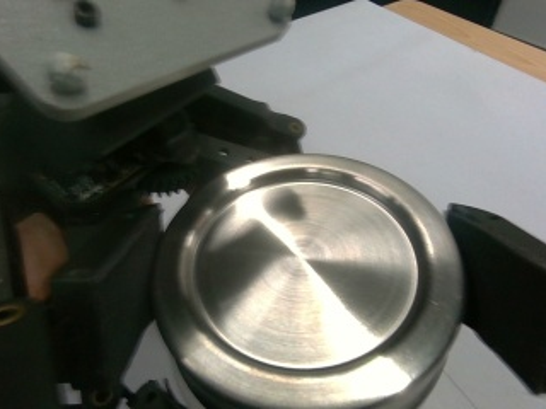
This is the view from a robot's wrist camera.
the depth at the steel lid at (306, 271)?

8.0 centimetres

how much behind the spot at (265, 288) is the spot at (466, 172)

22.5 centimetres

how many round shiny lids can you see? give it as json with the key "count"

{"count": 1}

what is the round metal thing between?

it's between the gripper's two black jaws.

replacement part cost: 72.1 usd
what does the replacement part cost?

the replacement part costs 72.1 usd.

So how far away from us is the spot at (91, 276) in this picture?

6.1 centimetres

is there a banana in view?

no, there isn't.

